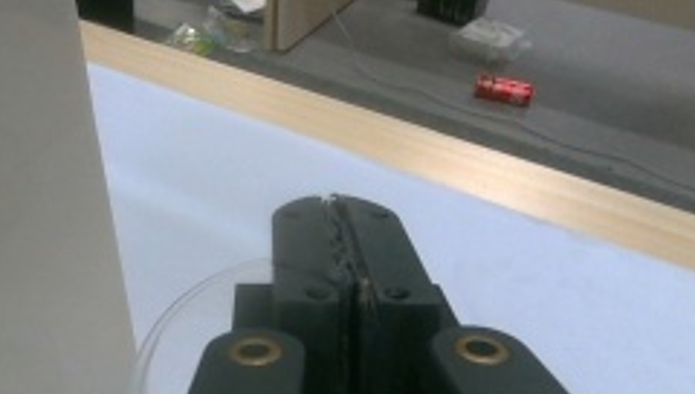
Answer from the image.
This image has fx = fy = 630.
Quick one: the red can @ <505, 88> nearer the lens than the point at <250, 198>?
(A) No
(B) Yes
A
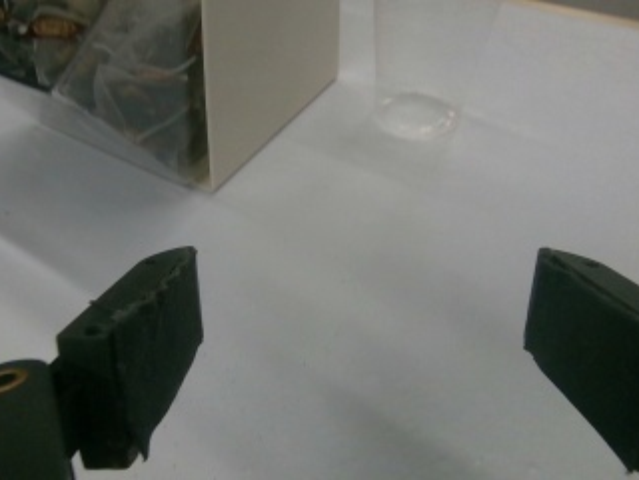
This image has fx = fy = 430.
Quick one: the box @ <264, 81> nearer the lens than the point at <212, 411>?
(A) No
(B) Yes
A
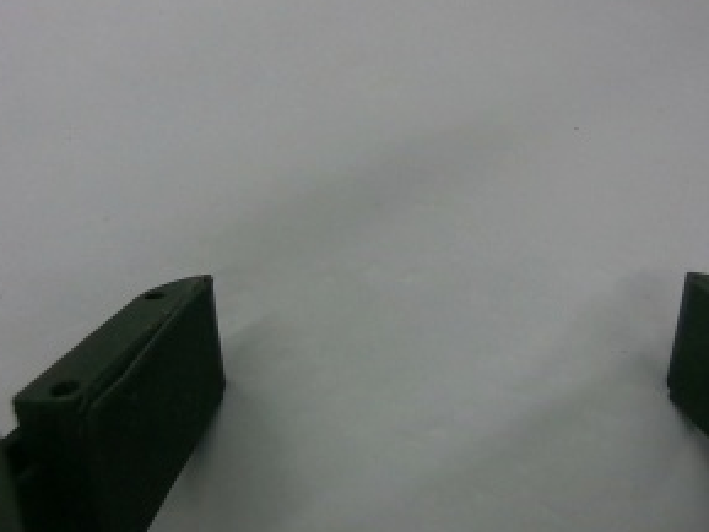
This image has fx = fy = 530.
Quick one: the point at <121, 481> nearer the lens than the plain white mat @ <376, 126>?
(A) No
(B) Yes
B
